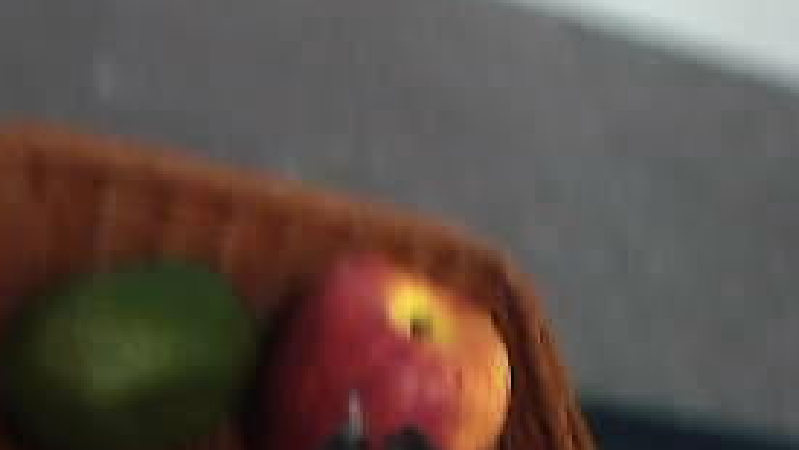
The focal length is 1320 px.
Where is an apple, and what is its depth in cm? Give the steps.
Position in the image: (384, 338)
Opposite edges: (269, 370), (507, 362)
Size in pixels = sqrt((507 - 269)^2 + (370 - 362)^2) = 238 px
Actual size: about 6.9 cm
Distance = focal length * actual size / size in pixels = 1320 * 6.9 / 238 = 38.3 cm
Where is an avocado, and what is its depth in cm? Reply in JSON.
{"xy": [126, 361], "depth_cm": 34.9}
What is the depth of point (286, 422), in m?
0.373
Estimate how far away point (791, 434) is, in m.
0.550
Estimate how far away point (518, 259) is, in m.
0.567
